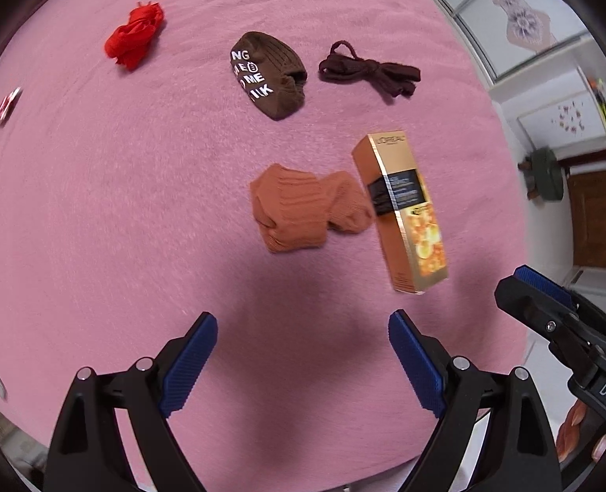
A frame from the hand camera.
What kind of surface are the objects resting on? A pink cloth-like surface
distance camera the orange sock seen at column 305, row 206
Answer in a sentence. It's roughly 15.0 cm from the lens.
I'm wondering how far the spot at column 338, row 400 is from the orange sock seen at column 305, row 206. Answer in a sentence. The distance is about 16.8 cm.
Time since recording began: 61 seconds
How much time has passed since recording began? 61 seconds have passed since recording began.
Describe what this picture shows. A gripper with blue pads hovers over a pink surface holding a rust-colored sock, a gold box, a brown sock with white lettering, a dark tied strip of fabric and a red bundle.
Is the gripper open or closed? The gripper is open.
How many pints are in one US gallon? Eight pints
